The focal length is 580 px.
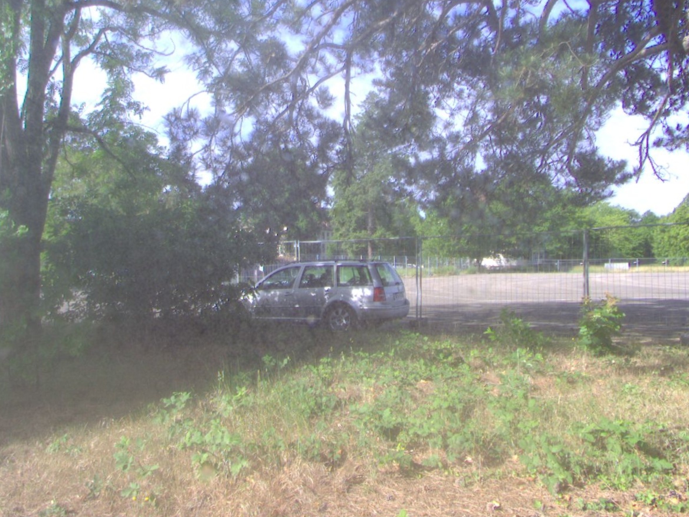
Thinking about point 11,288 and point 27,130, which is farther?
point 27,130

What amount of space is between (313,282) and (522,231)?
4.73 meters

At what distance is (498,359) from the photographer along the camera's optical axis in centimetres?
650

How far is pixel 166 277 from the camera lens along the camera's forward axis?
802 cm

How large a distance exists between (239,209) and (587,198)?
7769 mm

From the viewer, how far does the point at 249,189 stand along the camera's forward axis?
9.97 metres

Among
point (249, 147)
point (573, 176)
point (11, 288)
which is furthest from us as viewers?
point (573, 176)

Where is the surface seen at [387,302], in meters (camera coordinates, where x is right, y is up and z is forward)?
(0.81, -0.81, 11.23)

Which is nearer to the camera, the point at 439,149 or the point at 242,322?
the point at 242,322

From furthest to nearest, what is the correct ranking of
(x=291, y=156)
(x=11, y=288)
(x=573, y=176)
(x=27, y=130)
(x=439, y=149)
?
(x=439, y=149) → (x=573, y=176) → (x=291, y=156) → (x=27, y=130) → (x=11, y=288)

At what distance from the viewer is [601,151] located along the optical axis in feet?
39.7

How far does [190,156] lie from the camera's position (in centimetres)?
793

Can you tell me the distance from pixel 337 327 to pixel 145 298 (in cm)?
394

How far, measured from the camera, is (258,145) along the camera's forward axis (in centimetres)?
940

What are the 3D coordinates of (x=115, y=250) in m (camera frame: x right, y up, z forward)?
(-3.50, 0.12, 8.58)

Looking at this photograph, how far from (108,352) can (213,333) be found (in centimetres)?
167

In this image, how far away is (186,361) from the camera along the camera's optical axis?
7825 millimetres

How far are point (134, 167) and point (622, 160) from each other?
414 inches

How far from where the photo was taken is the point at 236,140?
7.92 m

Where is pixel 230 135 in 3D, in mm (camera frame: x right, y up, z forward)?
(-1635, 1691, 8179)

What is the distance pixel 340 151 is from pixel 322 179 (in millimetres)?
526

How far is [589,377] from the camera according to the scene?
20.2 ft

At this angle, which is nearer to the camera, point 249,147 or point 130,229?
point 130,229
